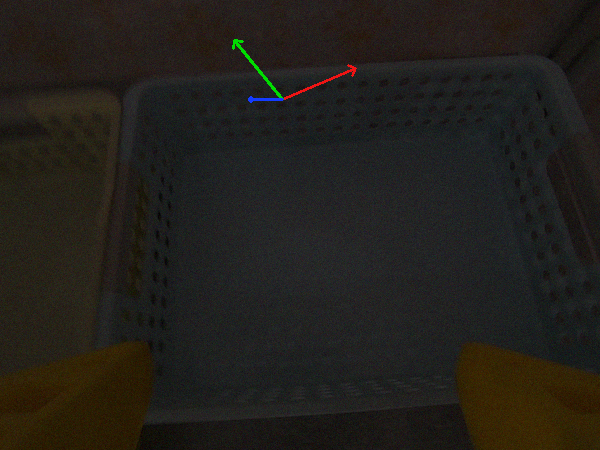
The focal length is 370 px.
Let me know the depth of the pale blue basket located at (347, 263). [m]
Approximately 0.282 meters
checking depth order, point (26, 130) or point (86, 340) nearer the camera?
Point (86, 340)
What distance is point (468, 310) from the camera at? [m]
Approximately 0.269 meters
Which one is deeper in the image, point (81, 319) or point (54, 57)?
Point (54, 57)
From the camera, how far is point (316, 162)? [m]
Approximately 0.314 meters
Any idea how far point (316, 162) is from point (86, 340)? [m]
Approximately 0.209 meters
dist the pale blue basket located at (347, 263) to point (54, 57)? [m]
Approximately 0.326 meters
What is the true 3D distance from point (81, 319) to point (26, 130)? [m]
Approximately 0.141 meters
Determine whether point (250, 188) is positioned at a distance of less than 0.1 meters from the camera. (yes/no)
No
